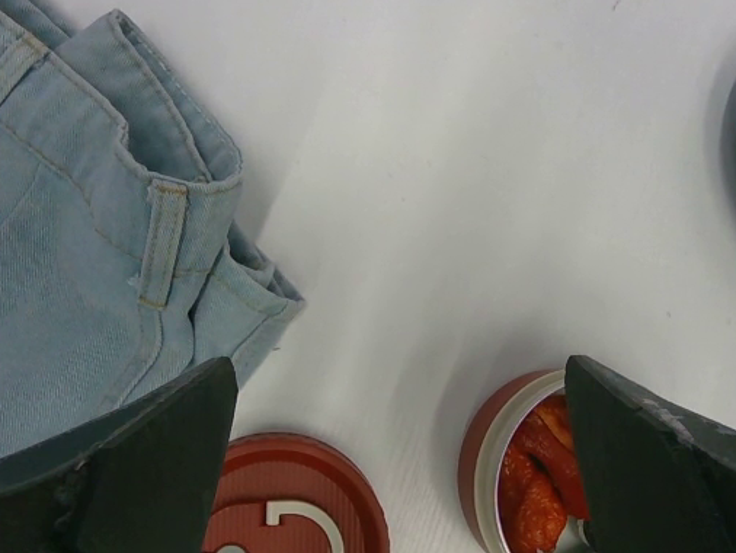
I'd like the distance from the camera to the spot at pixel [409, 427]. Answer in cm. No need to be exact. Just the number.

30

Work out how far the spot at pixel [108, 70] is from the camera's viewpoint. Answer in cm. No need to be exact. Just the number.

27

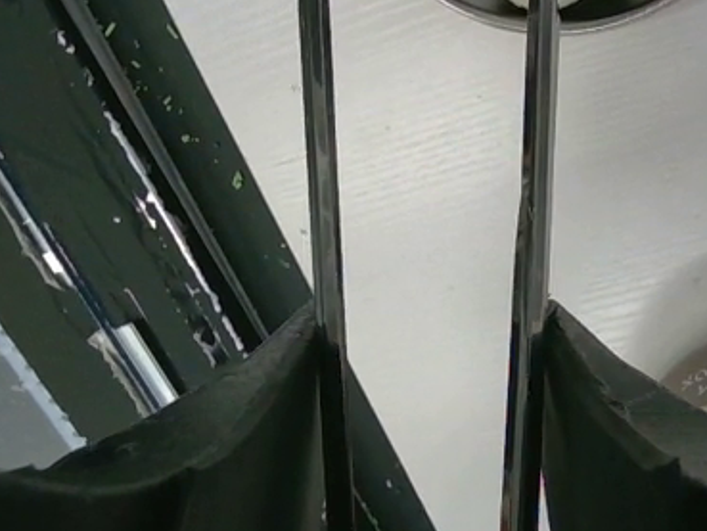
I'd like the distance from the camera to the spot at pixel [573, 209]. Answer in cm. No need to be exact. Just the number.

27

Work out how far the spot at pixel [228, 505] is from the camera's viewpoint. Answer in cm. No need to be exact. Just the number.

7

